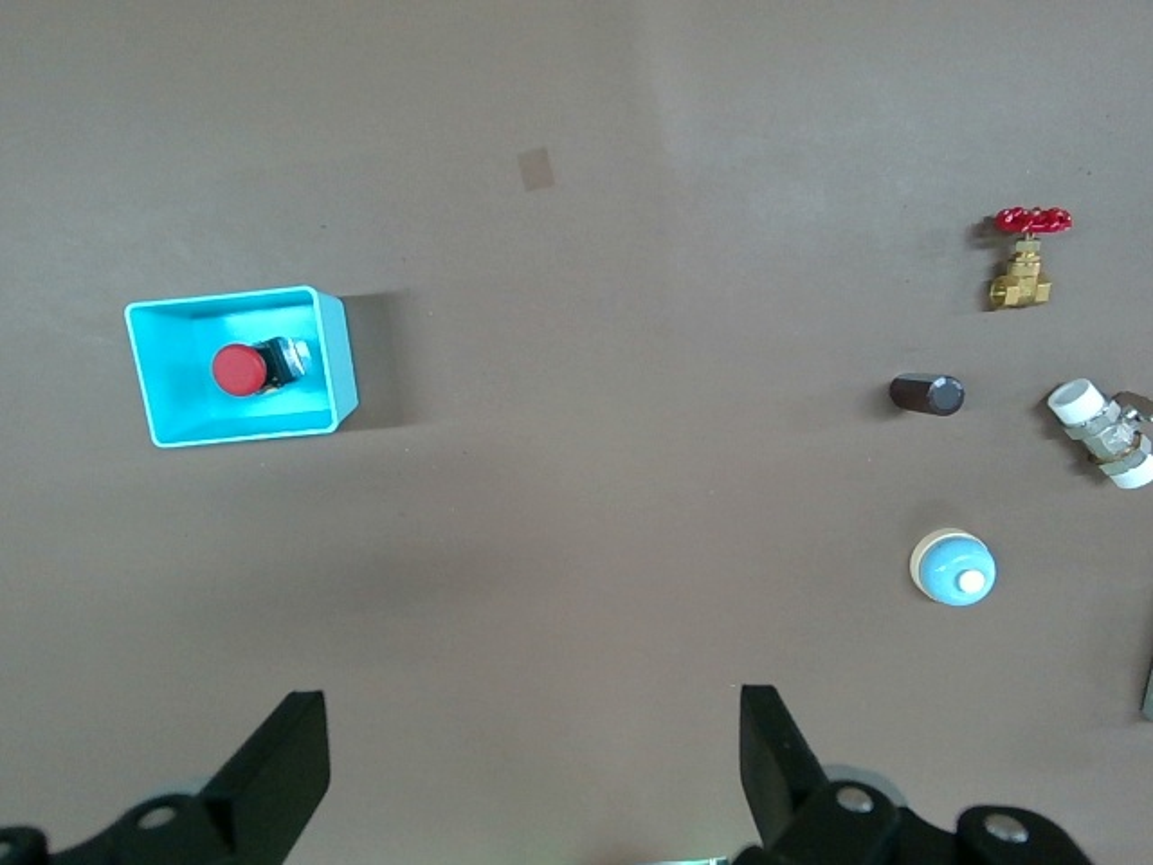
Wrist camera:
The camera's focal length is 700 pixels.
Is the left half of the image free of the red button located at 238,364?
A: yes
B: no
B
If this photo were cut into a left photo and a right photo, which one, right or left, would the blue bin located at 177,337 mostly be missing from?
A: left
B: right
B
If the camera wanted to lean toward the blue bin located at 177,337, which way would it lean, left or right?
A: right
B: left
B
